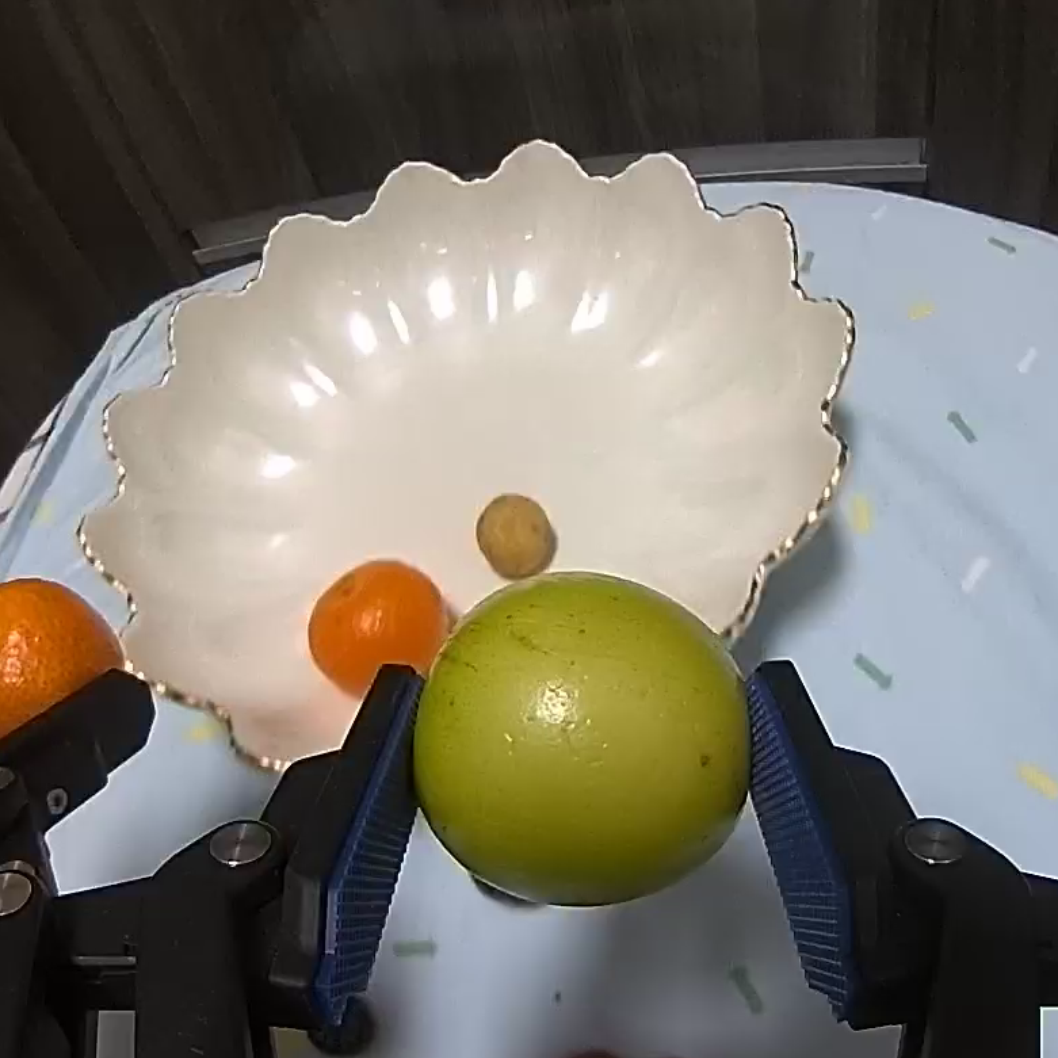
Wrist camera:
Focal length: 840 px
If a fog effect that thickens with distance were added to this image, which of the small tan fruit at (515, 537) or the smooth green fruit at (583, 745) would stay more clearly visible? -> the smooth green fruit
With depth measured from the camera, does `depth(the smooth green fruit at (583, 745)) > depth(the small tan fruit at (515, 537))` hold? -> no
